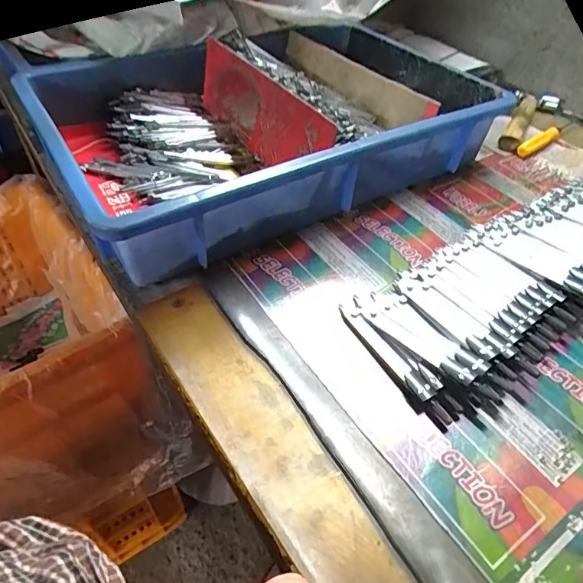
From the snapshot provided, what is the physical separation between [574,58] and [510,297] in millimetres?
428

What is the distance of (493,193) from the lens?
0.47m

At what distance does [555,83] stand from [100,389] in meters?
0.70

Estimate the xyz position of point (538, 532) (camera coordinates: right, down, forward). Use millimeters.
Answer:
(135, 132, 244)

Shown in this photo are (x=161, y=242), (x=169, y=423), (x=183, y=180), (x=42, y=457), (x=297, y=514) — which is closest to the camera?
(x=297, y=514)

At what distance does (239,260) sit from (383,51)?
35.6cm

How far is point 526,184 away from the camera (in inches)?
19.07

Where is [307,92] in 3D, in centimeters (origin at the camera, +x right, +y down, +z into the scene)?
(1.5, -19.3, 43.4)

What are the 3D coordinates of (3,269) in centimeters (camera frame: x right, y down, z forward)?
(-44.8, -3.4, 69.2)

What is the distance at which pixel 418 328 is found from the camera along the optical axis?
1.080ft

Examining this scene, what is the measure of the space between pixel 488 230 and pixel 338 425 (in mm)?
239

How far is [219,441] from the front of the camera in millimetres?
269

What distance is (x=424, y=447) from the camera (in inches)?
10.78

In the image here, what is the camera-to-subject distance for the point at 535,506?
254mm

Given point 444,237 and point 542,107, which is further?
point 542,107

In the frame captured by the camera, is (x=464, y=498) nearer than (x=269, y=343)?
Yes

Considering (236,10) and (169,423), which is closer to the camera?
(236,10)

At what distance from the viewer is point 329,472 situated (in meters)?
0.26

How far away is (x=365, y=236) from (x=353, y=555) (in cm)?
26.6

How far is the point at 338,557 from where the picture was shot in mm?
229

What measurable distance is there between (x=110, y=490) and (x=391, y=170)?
21.32 inches

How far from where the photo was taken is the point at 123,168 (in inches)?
17.65

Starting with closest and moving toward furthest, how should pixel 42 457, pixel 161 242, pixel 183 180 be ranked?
pixel 161 242
pixel 183 180
pixel 42 457
